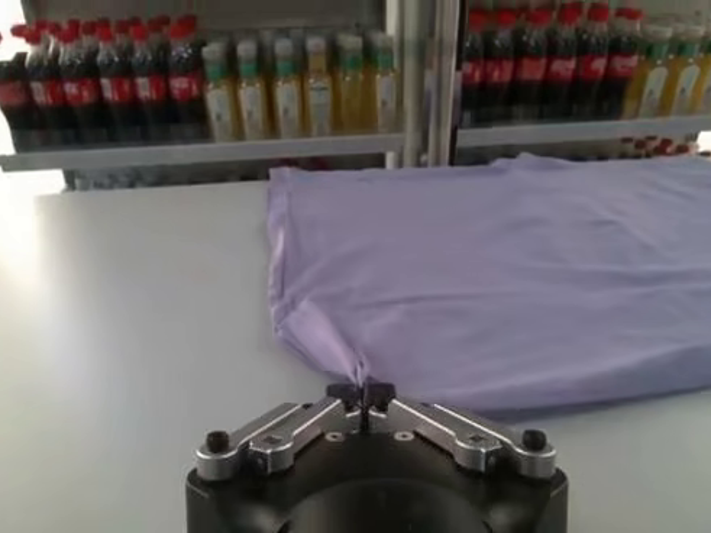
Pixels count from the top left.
<question>From the camera's point of view, how much farther is the point at (83, 171) than the point at (102, 443)? (in inches) A rough figure will do.</question>
<answer>41</answer>
<question>From the camera's point of view, how much farther is the point at (239, 170) than the point at (527, 76)? (in inches) A rough figure will do.</question>
<answer>9</answer>
<question>From the camera's point of view, how much farther is the point at (648, 60) than the point at (216, 239)? (in inches) A rough figure will do.</question>
<answer>26</answer>
<question>the depth at the point at (662, 118)? (in inches) A rough figure will do.</question>
<answer>45</answer>
<question>How far do you reckon the point at (83, 171) is from the point at (216, 239)? (in inches) A rough figure will do.</question>
<answer>42</answer>
